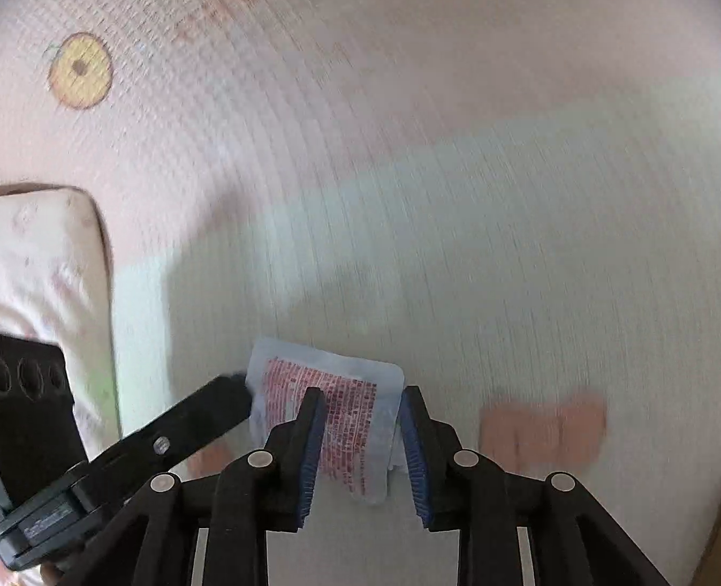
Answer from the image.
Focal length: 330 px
<question>The surface at (x=576, y=193) and the surface at (x=429, y=141): which of them is farther from the lens?
A: the surface at (x=429, y=141)
B: the surface at (x=576, y=193)</question>
<answer>A</answer>
<question>Can you estimate how far the surface at (x=354, y=265) is from the surface at (x=184, y=271)?
A: 6.5cm
B: 1.5cm
C: 13.5cm
D: 3.1cm</question>
<answer>C</answer>
<question>From where this photo was taken, how far away is the surface at (x=354, y=265)?
A: 5.3cm
B: 9.5cm
C: 16.9cm</question>
<answer>C</answer>
<question>What's the depth of the surface at (x=191, y=84) in this frame?
A: 24.4cm
B: 41.3cm
C: 70.0cm
D: 14.4cm</question>
<answer>D</answer>
<question>The surface at (x=340, y=308) or the surface at (x=517, y=278): which one is farther away from the camera?
A: the surface at (x=517, y=278)
B: the surface at (x=340, y=308)</question>
<answer>B</answer>
<question>Estimate, in the real 3D scene, the distance from the surface at (x=191, y=84) to the surface at (x=429, y=141).
A: 13.9cm
B: 48.8cm
C: 26.1cm
D: 91.5cm</question>
<answer>A</answer>
<question>Could you work out the distance between the surface at (x=517, y=278) and the surface at (x=576, y=193)?
A: 9.8cm
B: 4.9cm
C: 39.4cm
D: 19.6cm</question>
<answer>B</answer>
